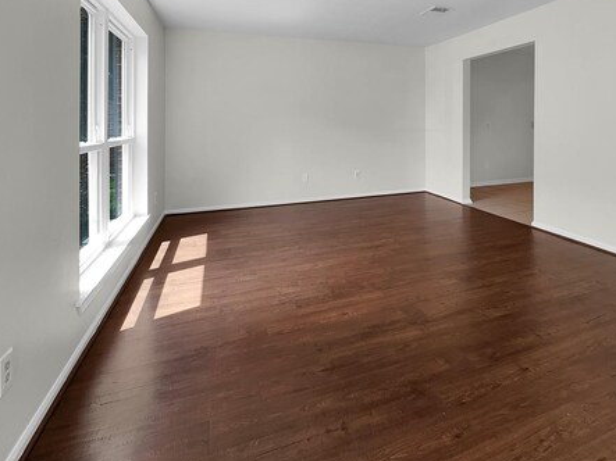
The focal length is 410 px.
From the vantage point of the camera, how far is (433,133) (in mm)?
6702

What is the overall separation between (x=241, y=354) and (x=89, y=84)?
6.96 ft

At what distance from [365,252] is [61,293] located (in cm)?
253

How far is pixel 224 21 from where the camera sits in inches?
204

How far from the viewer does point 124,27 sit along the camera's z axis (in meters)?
3.93

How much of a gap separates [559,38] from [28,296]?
4.81 meters

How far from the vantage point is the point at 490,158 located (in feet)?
25.3

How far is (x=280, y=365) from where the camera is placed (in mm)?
2177

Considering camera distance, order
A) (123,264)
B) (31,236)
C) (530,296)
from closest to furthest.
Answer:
1. (31,236)
2. (530,296)
3. (123,264)

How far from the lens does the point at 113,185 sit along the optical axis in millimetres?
4040

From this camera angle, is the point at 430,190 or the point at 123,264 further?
the point at 430,190

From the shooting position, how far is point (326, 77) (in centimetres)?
632

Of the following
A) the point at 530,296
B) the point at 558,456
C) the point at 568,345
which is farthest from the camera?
the point at 530,296

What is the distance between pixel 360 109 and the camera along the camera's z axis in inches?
259

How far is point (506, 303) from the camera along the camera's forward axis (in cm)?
267

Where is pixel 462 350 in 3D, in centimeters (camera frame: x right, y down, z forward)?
(83, 64, 217)

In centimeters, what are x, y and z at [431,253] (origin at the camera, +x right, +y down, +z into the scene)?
(118, 21, 382)

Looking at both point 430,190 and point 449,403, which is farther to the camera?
point 430,190

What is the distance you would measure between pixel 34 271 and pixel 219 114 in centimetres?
458

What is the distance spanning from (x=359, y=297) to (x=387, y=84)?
4793mm

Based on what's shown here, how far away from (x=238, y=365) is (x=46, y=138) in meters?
1.36

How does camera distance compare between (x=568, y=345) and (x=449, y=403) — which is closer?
(x=449, y=403)

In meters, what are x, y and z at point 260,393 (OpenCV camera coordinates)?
(-0.20, 0.73, 1.96)
